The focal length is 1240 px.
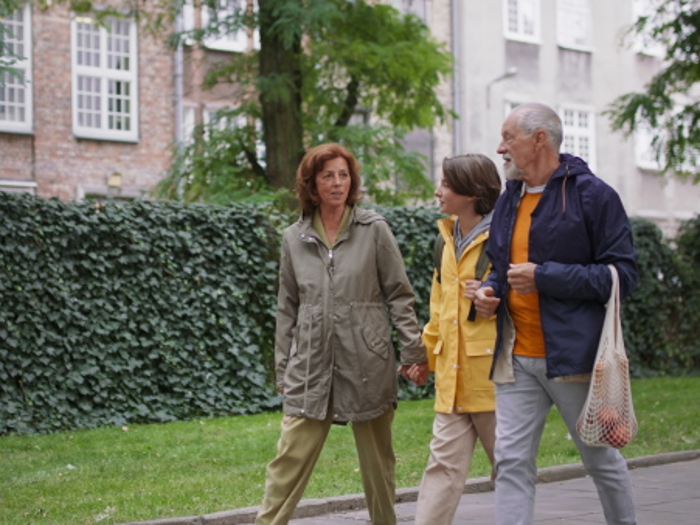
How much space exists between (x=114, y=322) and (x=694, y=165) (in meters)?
14.2

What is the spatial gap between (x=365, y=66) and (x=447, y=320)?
1420 cm

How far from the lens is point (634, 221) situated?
2106 cm

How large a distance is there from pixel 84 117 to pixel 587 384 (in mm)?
23283

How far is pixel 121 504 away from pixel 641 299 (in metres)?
14.0

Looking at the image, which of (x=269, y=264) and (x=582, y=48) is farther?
(x=582, y=48)

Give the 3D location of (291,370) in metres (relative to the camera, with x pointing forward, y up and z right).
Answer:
(6.49, -0.57, -0.31)

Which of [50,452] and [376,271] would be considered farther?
[50,452]

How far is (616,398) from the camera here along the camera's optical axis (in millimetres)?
5157

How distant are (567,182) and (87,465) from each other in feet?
20.6

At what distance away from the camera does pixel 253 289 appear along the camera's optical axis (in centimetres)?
1522

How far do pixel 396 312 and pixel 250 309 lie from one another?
878 cm

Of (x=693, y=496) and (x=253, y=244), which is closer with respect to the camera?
(x=693, y=496)

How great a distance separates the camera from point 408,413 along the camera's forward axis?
47.7ft

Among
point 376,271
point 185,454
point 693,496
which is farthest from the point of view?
point 185,454

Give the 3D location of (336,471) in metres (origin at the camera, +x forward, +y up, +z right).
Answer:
(9.79, -1.65, -0.11)

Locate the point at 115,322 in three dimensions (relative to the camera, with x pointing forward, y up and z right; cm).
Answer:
(1394, -68, -265)

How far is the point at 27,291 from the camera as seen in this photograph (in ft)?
43.5

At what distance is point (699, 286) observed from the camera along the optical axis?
2173cm

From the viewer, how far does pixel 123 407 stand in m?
13.9

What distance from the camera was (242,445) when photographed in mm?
11594

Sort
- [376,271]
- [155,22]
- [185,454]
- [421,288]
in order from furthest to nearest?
[155,22] → [421,288] → [185,454] → [376,271]

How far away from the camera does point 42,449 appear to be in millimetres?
11675
